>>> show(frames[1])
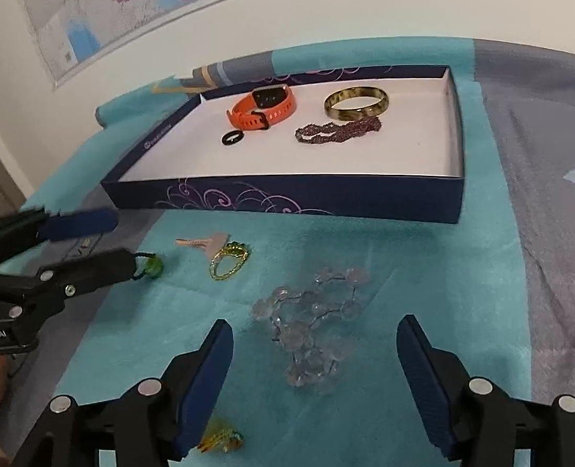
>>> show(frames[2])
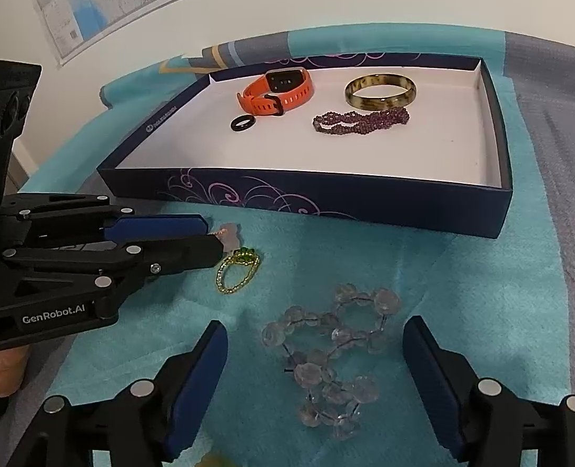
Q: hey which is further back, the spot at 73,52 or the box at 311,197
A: The spot at 73,52.
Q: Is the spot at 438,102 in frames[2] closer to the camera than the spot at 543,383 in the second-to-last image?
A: No.
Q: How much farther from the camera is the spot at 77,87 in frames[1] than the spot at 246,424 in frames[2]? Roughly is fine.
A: 473 millimetres.
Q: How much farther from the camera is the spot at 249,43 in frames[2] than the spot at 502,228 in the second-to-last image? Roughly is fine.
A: 226 millimetres.
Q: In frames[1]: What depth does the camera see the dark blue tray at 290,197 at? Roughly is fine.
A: 192 millimetres.
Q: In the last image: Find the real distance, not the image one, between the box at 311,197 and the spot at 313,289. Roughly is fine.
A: 49 millimetres.
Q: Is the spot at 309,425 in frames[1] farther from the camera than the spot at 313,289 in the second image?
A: No.
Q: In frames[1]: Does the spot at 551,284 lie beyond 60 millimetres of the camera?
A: Yes.
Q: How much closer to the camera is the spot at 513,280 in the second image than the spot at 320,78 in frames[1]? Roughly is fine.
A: 194 millimetres.
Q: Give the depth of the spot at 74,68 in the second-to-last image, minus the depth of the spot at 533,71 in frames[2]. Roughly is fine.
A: 304 millimetres.
